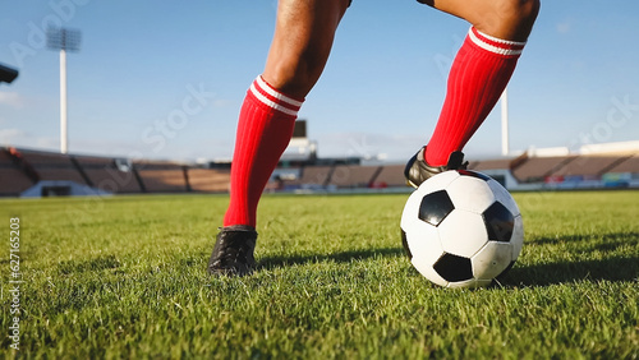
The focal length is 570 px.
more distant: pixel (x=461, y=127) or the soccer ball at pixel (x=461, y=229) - Pixel (x=461, y=127).
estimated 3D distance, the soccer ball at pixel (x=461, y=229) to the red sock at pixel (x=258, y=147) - 40.5 cm.
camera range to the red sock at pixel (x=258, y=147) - 109.4 cm.
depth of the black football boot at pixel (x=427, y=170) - 120.9 cm.
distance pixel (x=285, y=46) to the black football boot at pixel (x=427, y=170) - 40.7 cm.
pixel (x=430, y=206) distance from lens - 100.2 cm.
